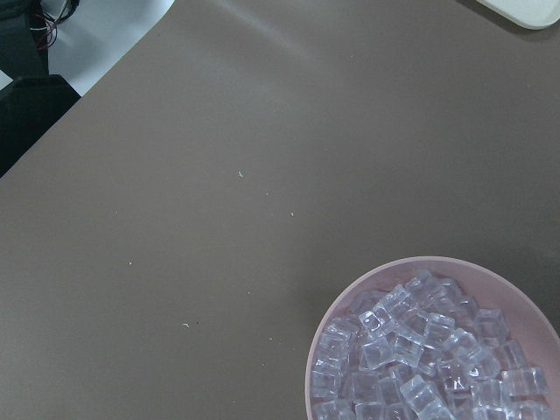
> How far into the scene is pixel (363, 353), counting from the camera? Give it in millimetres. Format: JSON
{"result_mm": 340}
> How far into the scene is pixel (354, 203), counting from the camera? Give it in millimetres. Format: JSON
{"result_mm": 435}
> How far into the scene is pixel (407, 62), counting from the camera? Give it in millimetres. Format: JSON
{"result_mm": 474}
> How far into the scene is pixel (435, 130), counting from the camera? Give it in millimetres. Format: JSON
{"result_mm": 453}
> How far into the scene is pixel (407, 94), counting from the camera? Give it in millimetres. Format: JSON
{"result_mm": 464}
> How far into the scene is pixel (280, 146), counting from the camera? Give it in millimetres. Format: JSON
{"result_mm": 451}
